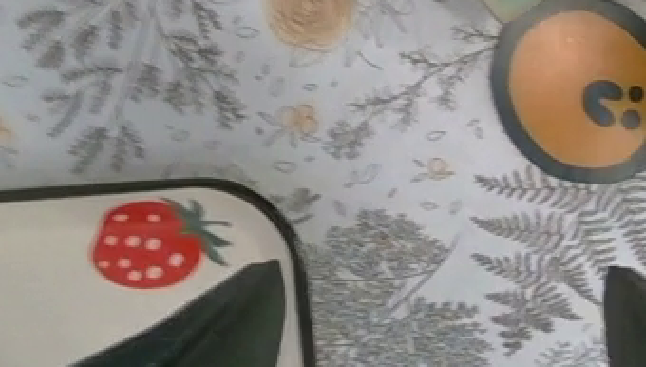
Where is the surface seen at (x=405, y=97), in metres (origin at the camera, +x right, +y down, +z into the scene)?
(0.039, -0.039, 0.375)

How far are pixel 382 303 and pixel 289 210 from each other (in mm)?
63

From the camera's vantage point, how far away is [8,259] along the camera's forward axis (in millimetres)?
405

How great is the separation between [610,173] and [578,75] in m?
0.049

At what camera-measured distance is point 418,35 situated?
370 millimetres

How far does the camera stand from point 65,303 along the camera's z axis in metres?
0.406

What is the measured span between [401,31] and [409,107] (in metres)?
0.035

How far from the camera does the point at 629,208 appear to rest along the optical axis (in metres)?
0.372

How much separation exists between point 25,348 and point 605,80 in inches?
11.84

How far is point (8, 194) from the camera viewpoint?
39.3cm

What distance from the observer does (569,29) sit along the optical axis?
36.1cm

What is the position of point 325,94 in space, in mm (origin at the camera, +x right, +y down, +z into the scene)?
(3, -41, 379)

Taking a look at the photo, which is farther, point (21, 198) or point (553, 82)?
point (21, 198)

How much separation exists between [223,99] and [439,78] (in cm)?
9.9

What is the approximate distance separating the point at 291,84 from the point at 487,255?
121 mm

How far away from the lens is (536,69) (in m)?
0.365

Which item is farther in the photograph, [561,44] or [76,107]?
[76,107]

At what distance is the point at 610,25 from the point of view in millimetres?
358

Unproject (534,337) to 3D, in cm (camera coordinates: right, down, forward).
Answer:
(10.3, 7.5, 38.8)

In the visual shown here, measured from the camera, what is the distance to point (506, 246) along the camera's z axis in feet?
1.252
